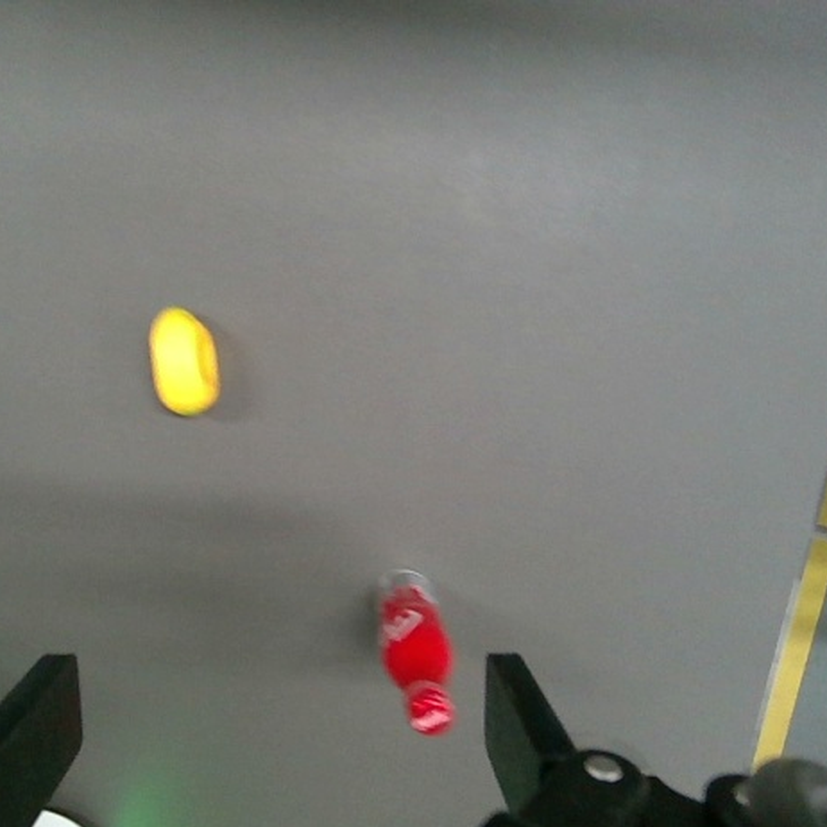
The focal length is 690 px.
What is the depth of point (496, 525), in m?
0.612
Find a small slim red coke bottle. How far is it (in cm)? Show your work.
Position in the image: (414, 639)
Edges: (384, 663), (450, 641)
Size in pixels = √((450 − 384)² + (663 − 641)²) = 70 px
Real size ≈ 5.2 cm
Distance from the camera = focal length × real size ÷ size in pixels = 690 × 5.2 ÷ 70 = 51.3 cm
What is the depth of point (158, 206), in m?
0.561
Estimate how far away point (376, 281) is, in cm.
57.2
